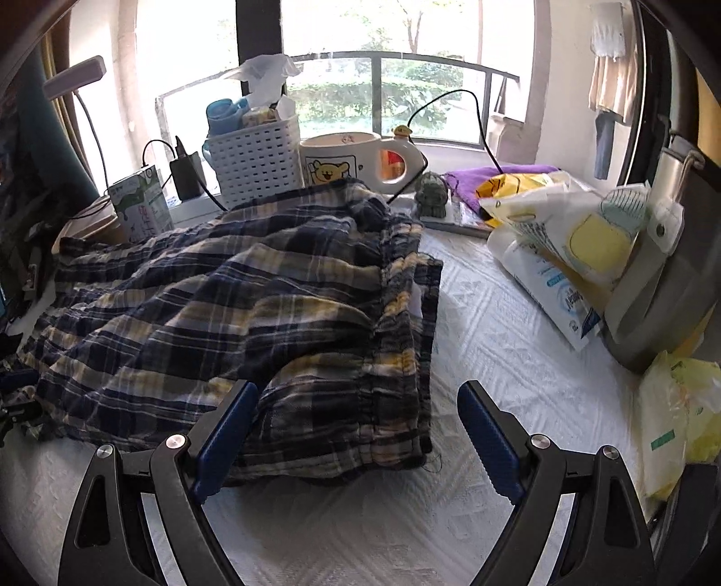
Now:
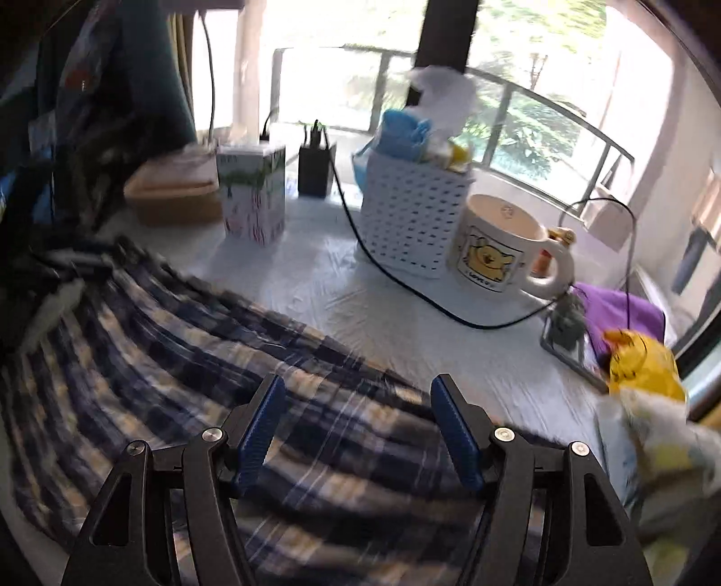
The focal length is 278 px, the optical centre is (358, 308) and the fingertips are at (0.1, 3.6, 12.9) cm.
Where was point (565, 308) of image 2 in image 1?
[420, 184]
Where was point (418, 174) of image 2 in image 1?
[243, 136]
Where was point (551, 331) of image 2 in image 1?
[417, 211]
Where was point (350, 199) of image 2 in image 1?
[214, 189]
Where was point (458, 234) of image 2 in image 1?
[301, 170]
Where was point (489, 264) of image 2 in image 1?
[331, 179]
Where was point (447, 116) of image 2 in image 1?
[267, 90]
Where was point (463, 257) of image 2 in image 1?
[311, 186]
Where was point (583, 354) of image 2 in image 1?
[461, 217]
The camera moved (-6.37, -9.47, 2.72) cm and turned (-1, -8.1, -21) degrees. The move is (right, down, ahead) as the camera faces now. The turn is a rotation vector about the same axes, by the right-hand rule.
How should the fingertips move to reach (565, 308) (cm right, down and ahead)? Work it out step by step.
In image 1: (420, 184)
Lens distortion: too large to triangulate
Estimated depth ≈ 21.9 cm
Right of the camera ≈ 20.5 cm
Down from the camera ≈ -0.1 cm
From the fingertips = (right, down, depth) − fingertips = (20.5, -0.1, 21.9) − (0.1, 3.6, 12.9) = (20.4, -3.7, 9.0) cm
Would the fingertips close on that exact spot? no
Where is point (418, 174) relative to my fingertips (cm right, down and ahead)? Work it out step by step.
In image 1: (243, 136)
Lens distortion: too large to triangulate
Estimated depth ≈ 20.5 cm
Right of the camera ≈ 4.9 cm
Down from the camera ≈ -11.0 cm
From the fingertips = (right, down, depth) − fingertips = (4.9, -11.0, 20.5) − (0.1, 3.6, 12.9) = (4.8, -14.6, 7.6) cm
Would the fingertips close on that exact spot? no
